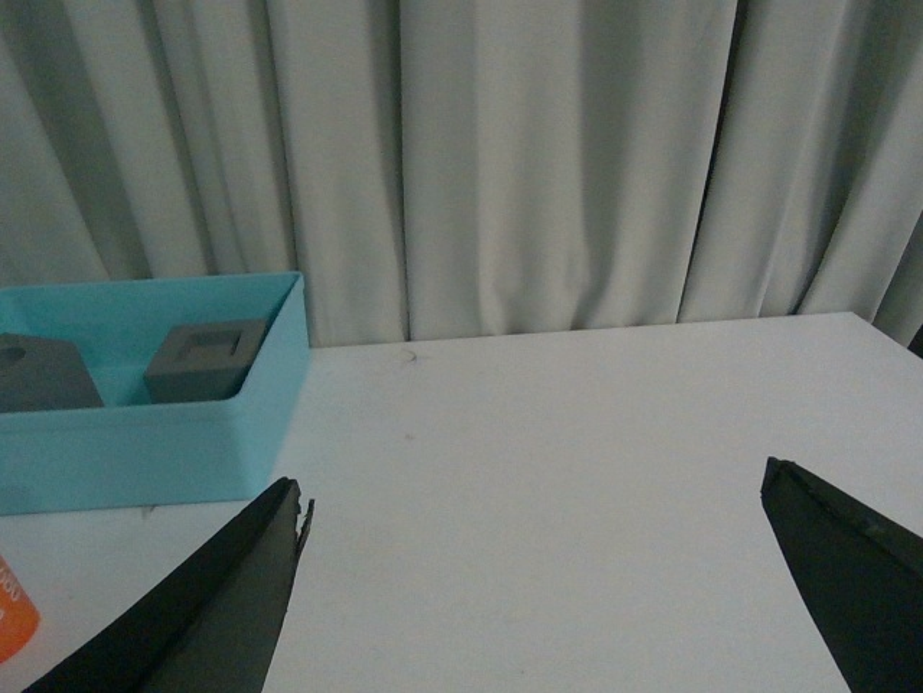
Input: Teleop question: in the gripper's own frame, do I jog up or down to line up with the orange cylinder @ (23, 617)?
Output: Move down.
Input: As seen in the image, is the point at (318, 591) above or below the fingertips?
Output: In the image, the point at (318, 591) is below the fingertips.
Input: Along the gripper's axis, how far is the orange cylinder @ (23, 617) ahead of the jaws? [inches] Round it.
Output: About 6 in along the axis.
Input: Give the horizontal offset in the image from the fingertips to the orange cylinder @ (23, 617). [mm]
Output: 282 mm left, approximately.
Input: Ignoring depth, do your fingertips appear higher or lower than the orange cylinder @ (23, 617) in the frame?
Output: The fingertips are higher in the frame.
